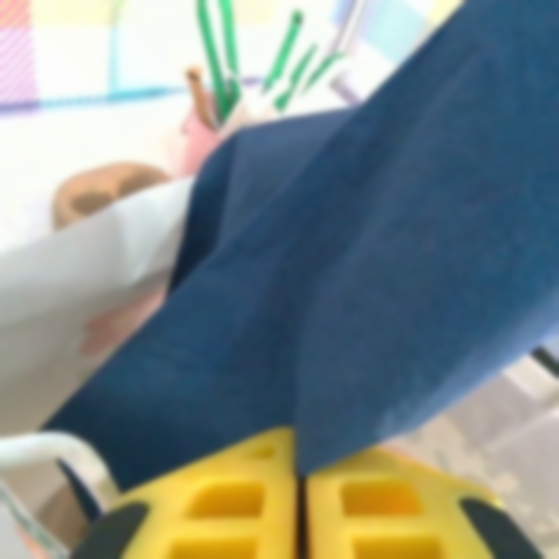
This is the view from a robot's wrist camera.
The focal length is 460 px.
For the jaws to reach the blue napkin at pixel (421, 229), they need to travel 19mm right, 47mm up and 0mm back.
